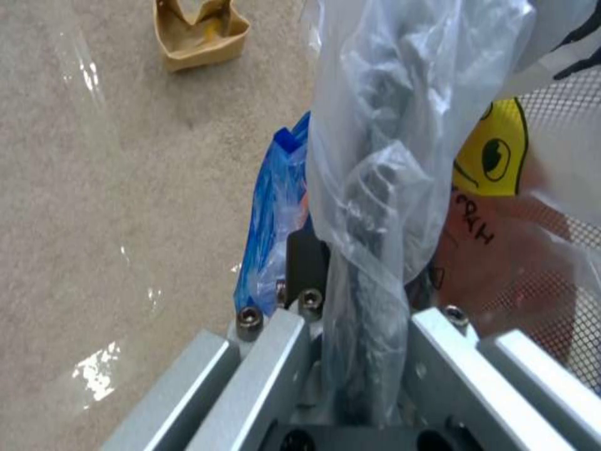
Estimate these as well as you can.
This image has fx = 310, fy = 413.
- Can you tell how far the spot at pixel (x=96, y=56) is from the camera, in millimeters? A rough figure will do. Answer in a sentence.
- The camera is separated from the spot at pixel (x=96, y=56) by 471mm.
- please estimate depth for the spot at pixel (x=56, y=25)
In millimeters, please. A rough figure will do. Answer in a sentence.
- The range from the camera to the spot at pixel (x=56, y=25) is 461mm.
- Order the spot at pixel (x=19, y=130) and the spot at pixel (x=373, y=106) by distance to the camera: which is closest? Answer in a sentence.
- Comparing how far the spot at pixel (x=19, y=130) and the spot at pixel (x=373, y=106) are from the camera, the nearer is the spot at pixel (x=373, y=106).
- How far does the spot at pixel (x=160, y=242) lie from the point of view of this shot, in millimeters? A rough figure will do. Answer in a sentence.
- Looking through the camera, the spot at pixel (x=160, y=242) is about 439mm away.
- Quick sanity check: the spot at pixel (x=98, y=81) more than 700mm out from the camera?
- No.
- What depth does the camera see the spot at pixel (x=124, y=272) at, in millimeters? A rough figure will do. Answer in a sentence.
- The range from the camera to the spot at pixel (x=124, y=272) is 416mm.
